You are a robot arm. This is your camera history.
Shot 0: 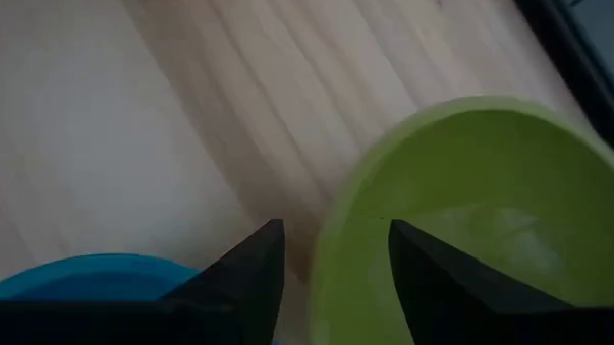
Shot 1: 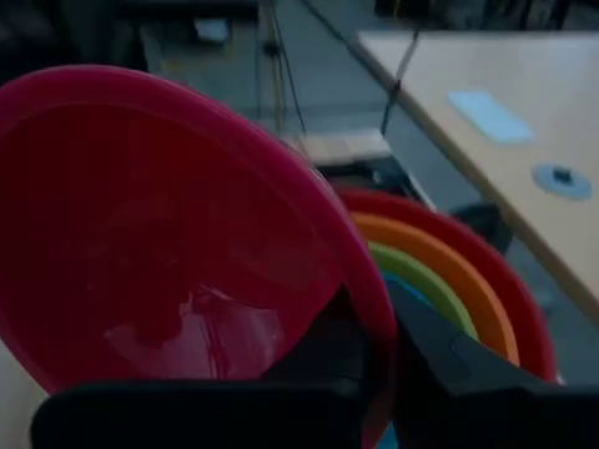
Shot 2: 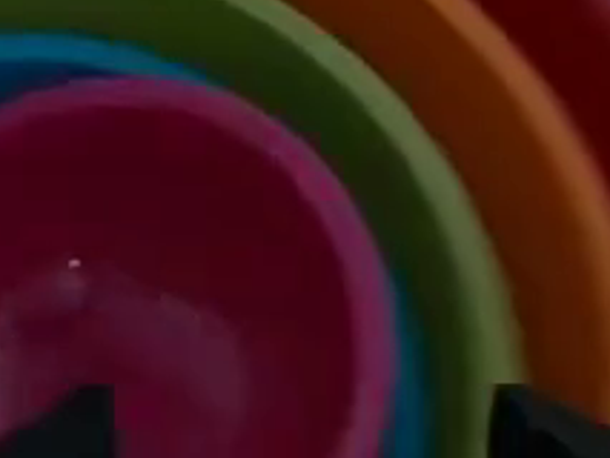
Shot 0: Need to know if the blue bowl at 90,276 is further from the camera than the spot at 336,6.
nope
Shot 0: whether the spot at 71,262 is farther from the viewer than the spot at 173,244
nope
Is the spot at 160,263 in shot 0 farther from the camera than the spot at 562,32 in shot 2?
nope
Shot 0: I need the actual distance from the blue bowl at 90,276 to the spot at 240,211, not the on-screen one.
9 cm
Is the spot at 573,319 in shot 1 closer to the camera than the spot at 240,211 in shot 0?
nope
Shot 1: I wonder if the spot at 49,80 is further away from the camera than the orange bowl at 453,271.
nope
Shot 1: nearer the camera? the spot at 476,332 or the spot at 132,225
the spot at 132,225
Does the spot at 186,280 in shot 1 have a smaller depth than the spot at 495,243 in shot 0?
yep
